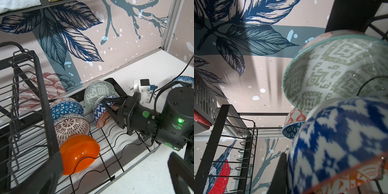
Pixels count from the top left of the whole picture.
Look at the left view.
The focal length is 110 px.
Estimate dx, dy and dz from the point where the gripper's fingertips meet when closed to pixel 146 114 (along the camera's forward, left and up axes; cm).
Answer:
(12.8, -9.3, 1.4)

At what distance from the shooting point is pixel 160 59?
55.7 centimetres

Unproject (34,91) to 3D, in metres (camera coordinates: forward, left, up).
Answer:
(0.349, 0.176, 0.015)

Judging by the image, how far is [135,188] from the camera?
0.275 meters

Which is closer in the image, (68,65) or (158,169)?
(158,169)

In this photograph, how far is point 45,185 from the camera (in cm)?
8.6

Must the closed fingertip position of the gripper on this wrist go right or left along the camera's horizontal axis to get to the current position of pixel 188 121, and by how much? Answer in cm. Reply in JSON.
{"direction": "right", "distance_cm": 11.4}

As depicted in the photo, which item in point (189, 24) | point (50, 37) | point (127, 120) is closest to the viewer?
point (127, 120)

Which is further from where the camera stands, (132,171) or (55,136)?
(132,171)

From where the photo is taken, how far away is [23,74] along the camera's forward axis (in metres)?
0.305

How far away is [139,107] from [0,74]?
469 mm

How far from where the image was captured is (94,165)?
31.0cm

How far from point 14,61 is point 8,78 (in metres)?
0.214

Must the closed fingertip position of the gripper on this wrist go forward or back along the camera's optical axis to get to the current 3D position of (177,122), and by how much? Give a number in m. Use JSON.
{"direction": "forward", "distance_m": 0.054}

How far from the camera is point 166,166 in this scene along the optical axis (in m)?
0.283

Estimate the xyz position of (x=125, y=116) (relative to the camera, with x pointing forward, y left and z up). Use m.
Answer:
(0.218, -0.059, -0.037)

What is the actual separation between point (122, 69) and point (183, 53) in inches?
15.20

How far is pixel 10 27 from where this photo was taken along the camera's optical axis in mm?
363

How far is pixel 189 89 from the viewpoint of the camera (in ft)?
0.501

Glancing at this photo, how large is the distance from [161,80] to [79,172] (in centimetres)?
46.6

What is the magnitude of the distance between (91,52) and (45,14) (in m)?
0.202

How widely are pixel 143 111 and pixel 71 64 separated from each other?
38.6 centimetres

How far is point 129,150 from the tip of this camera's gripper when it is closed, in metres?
0.252

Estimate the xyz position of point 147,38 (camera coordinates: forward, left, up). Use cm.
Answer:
(57.7, -28.9, 31.2)

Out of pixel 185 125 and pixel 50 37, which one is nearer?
pixel 185 125

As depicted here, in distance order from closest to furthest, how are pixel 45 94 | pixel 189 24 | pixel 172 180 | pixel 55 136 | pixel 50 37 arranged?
pixel 172 180 < pixel 55 136 < pixel 45 94 < pixel 50 37 < pixel 189 24

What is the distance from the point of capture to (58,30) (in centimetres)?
41.1
